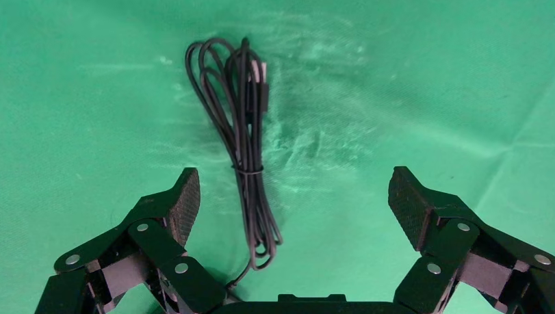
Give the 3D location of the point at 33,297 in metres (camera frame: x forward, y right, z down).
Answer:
(0.200, -0.167, 0.097)

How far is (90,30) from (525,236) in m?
0.355

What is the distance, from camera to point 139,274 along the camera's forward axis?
9.8 centimetres

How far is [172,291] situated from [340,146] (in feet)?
0.483

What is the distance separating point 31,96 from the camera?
0.524ft

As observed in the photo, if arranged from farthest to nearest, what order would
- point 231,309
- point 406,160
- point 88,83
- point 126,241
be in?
point 406,160 → point 88,83 → point 126,241 → point 231,309

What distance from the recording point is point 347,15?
17.3cm

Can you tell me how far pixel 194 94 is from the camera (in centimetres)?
17.3

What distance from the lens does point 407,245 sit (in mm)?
238

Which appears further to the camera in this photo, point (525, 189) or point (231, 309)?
point (525, 189)

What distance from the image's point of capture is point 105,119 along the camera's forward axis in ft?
0.557

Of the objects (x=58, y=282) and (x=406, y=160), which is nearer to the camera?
(x=58, y=282)

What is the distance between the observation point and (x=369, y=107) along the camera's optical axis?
19.4 centimetres

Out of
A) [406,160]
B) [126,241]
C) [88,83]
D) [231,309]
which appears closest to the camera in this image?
[231,309]

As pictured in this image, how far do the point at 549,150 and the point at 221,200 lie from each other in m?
0.253

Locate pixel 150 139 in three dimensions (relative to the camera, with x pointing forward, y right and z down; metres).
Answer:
(0.178, -0.076, -0.011)

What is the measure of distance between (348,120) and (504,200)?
0.156 m

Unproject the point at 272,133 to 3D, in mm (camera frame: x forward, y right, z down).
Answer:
(189, -3, -15)

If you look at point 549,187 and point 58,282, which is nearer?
point 58,282

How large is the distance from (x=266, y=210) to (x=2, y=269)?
0.174 m

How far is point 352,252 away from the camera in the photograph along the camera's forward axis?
23.2cm

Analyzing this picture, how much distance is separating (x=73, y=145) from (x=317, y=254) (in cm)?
17.8

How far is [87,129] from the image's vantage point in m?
0.170
